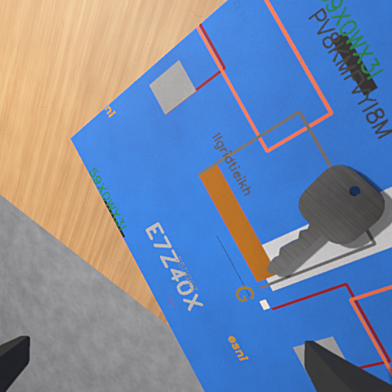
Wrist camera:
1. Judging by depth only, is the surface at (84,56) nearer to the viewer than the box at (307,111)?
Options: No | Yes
No
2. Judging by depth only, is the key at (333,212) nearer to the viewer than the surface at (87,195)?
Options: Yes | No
Yes
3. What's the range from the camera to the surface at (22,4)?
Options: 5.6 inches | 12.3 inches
12.3 inches
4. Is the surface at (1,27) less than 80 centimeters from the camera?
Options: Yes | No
Yes
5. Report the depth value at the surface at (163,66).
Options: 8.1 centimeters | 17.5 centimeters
17.5 centimeters
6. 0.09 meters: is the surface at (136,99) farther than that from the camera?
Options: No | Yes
Yes
